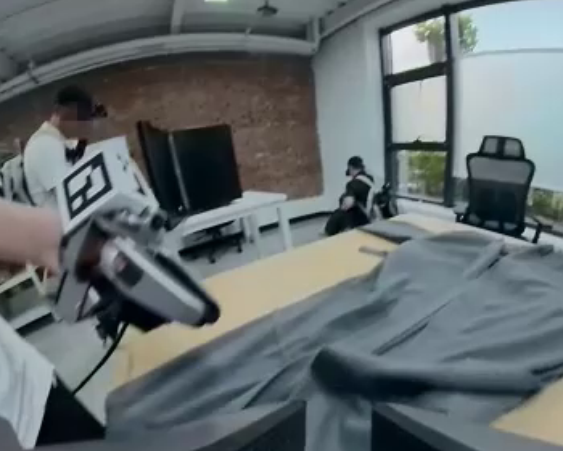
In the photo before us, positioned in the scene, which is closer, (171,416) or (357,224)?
(171,416)

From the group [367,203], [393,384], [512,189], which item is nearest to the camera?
[393,384]

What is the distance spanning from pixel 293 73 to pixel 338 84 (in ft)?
2.33

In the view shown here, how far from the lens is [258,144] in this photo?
341.9 centimetres

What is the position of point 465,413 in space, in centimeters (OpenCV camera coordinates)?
(15.6, 15.9, 12.8)

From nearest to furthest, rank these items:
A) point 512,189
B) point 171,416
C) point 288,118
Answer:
point 171,416 → point 512,189 → point 288,118

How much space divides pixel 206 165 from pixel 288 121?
241.6 cm

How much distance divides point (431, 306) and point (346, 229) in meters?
2.30

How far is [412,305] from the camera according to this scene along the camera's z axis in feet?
1.06

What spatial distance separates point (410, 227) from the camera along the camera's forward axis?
2.135 feet

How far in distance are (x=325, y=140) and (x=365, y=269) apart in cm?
346.7

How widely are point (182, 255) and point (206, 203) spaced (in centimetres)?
190.9

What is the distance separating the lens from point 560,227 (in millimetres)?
1235

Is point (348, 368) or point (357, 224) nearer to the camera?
point (348, 368)

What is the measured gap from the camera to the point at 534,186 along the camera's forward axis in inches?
56.05

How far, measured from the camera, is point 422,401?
162 mm

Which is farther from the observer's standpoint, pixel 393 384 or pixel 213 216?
pixel 213 216

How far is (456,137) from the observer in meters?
2.06

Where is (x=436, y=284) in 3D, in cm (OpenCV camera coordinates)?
(27.3, 9.6, 36.2)

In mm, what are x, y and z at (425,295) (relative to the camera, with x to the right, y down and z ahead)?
(235, 109, 338)

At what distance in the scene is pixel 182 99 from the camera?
2942 mm

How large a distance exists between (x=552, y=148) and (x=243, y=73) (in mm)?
3476

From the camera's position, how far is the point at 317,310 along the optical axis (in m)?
0.37
